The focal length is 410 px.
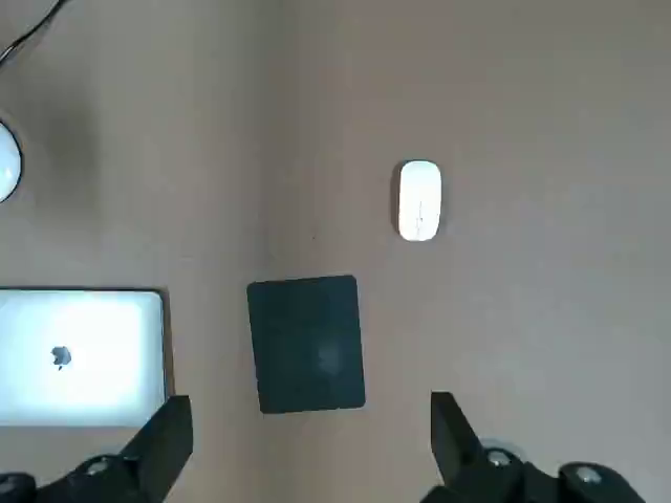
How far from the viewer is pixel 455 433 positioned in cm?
11.1

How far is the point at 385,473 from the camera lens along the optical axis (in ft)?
2.101

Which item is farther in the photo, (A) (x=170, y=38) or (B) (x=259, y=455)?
(B) (x=259, y=455)

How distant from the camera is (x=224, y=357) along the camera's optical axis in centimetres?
62.1

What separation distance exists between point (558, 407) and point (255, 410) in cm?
47.0

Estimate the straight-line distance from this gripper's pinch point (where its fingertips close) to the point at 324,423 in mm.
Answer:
521

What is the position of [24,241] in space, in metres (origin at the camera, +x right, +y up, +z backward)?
(-0.468, 0.018, -0.603)

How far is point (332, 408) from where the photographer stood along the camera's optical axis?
2.062 ft

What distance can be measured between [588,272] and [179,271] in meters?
0.609

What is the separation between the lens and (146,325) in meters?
0.611

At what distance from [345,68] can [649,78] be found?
0.427 m

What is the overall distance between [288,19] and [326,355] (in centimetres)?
48.9

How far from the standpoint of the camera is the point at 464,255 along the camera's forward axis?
0.599 meters

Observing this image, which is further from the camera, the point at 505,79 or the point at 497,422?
the point at 497,422

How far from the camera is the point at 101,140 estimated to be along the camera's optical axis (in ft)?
1.918

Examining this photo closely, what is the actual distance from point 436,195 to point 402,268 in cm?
11.7

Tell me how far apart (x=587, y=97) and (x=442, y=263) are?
1.016 feet

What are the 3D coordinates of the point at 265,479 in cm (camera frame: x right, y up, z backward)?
(-11.4, -36.2, -64.4)

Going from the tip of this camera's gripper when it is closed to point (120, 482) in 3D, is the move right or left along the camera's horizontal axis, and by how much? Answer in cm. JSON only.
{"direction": "left", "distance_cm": 3.9}

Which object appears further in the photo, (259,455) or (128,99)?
(259,455)

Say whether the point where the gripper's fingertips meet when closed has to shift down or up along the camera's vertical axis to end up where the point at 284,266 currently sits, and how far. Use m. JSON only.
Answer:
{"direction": "up", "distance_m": 0.035}

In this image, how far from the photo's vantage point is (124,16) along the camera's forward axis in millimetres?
564

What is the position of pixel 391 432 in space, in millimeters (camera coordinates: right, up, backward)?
(86, -280, -632)

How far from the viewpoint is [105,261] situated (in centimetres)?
60.5

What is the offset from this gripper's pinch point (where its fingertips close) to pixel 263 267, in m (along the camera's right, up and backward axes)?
(-0.100, 0.033, -0.448)
